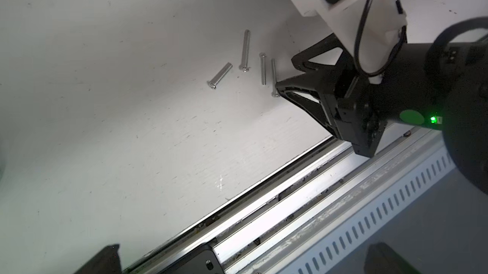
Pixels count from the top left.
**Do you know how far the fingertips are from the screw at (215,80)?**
My estimate: 203 mm.

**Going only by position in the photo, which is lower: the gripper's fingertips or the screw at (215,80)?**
The gripper's fingertips are lower in the photo.

